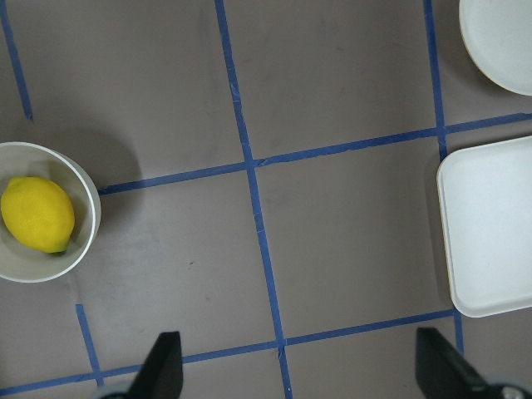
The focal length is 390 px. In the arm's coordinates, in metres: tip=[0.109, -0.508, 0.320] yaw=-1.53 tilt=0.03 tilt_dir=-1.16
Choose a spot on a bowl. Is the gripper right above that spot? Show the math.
Bowl: pixel (86, 217)
Spot straight below the gripper: (270, 220)
Error right in the picture ~ -0.225 m
Error up in the picture ~ 0.010 m
Picture right, in the arm's axes = (cos(yaw), sin(yaw)) = (cos(-1.53), sin(-1.53)) = (0.041, -0.999)
Picture up, in the arm's axes = (-sin(yaw), cos(yaw)) = (0.999, 0.041)
Move = error right * picture right + error up * picture up = -0.225 * (0.041, -0.999) + 0.010 * (0.999, 0.041) = (0.001, 0.225) m
New position = tip + move = (0.109, -0.508) + (0.001, 0.225) = (0.110, -0.283) m
Length of the move = sqrt(0.001**2 + 0.225**2) = 0.225 m
Lined up (within 0.02 m)? 0.225 >= 0.02, so no
